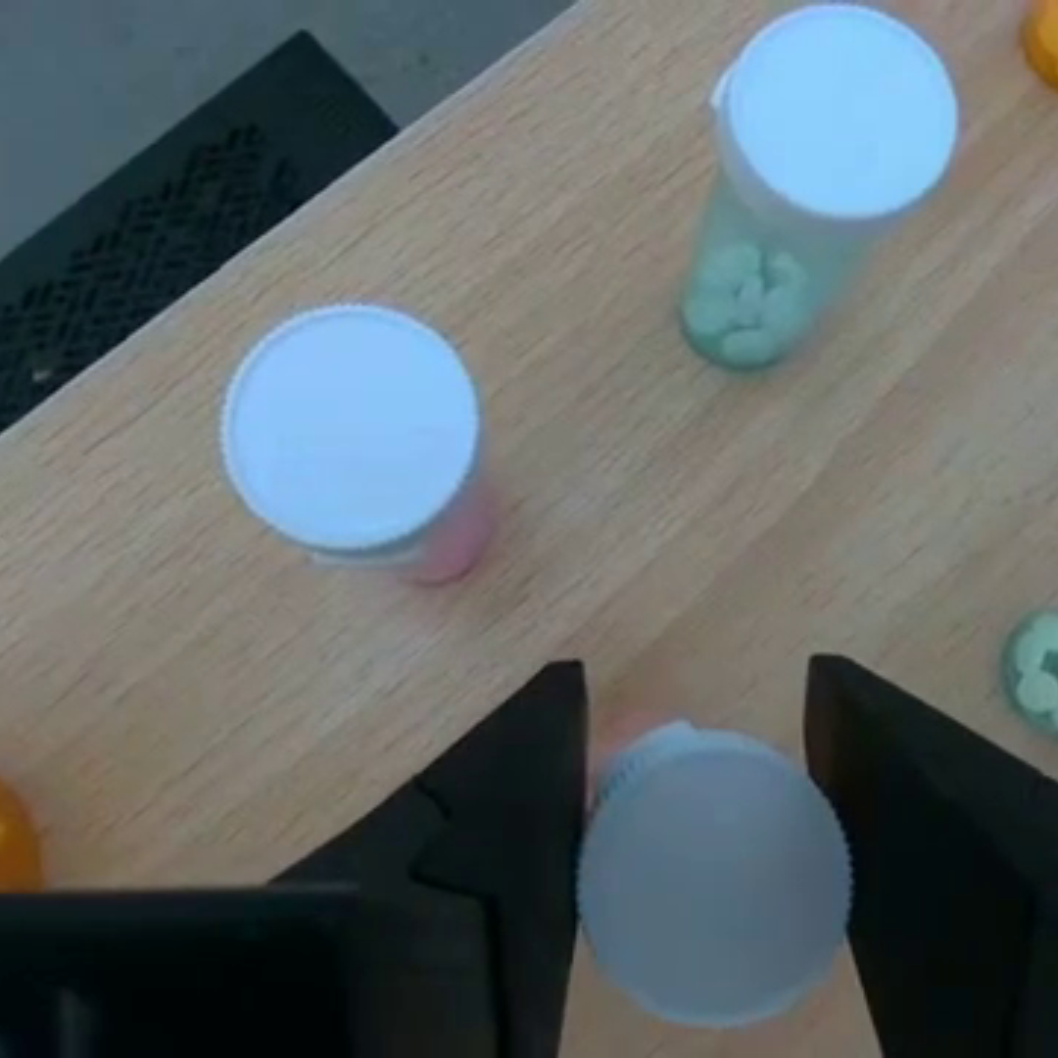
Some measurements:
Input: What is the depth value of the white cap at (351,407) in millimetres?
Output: 96
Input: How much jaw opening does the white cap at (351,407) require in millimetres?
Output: 25
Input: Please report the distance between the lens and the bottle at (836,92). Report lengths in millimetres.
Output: 103
